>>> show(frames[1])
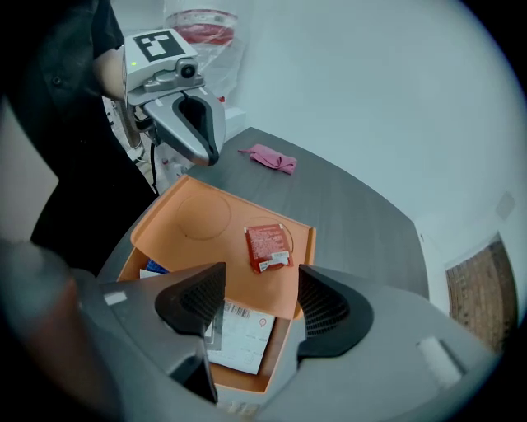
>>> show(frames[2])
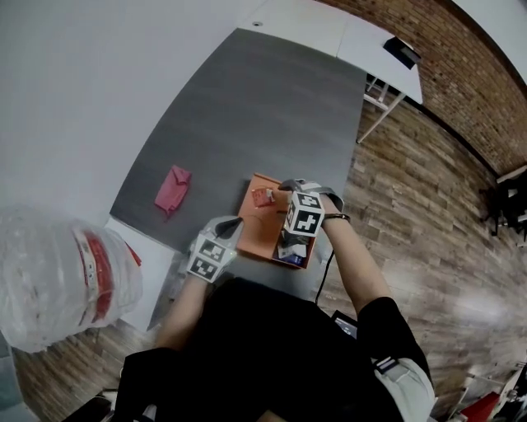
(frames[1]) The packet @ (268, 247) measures 5.5cm across.
